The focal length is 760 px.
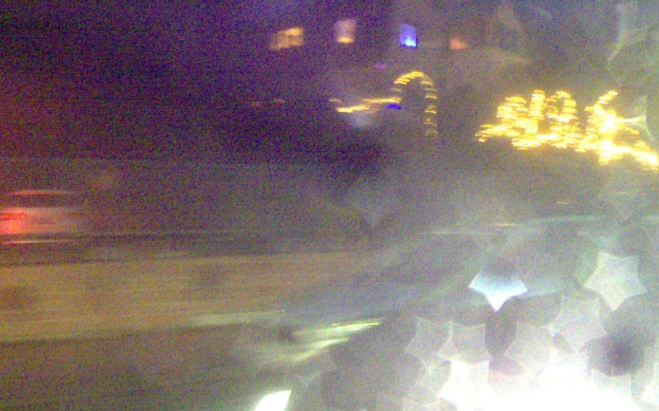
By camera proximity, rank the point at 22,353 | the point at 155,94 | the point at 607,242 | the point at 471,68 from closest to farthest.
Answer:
1. the point at 607,242
2. the point at 22,353
3. the point at 155,94
4. the point at 471,68

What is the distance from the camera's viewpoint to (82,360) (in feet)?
30.9

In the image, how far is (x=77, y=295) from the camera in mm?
9440

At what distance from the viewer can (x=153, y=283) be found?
9912 millimetres

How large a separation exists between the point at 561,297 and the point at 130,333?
6.47 metres

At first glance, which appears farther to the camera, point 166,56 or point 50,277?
point 166,56

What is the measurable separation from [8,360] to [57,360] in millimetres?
755

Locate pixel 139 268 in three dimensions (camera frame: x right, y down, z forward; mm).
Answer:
(-2336, 764, 9792)

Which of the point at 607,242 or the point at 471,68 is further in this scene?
the point at 471,68

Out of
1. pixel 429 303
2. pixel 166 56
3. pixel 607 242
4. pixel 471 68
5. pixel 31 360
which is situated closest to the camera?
pixel 429 303

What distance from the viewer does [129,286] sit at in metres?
9.74

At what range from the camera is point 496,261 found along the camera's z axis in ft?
12.7

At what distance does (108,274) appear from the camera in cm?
963

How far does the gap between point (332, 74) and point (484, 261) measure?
2778 centimetres

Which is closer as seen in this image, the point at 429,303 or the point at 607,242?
the point at 429,303

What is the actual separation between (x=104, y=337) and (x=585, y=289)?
6.60 m

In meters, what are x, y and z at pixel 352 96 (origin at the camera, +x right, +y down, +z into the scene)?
(0.98, -4.14, 30.37)

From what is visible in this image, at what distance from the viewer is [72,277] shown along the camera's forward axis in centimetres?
942

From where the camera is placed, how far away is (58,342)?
29.7ft

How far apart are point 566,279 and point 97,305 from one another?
6.60 metres

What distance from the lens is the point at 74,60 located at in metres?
29.0

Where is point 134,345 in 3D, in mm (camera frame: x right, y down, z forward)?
(-2225, 1571, 9095)

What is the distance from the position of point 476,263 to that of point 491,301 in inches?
8.0
